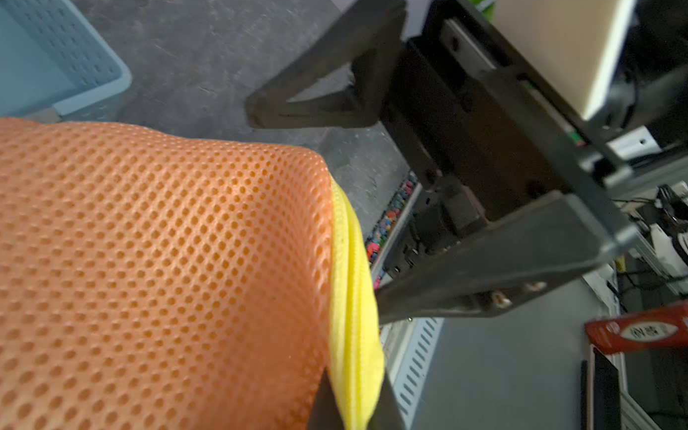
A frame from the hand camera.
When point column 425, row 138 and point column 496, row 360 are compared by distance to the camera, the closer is point column 425, row 138.
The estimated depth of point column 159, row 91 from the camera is thirty-eight centimetres.
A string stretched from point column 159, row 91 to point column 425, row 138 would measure thirty-six centimetres.
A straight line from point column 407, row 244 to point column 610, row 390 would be forty-six centimetres long.
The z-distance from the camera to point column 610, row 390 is sixty centimetres.
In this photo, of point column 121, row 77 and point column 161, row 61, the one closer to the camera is point column 121, row 77.
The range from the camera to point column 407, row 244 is forty-nine centimetres.
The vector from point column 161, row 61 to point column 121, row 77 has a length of fourteen centimetres.
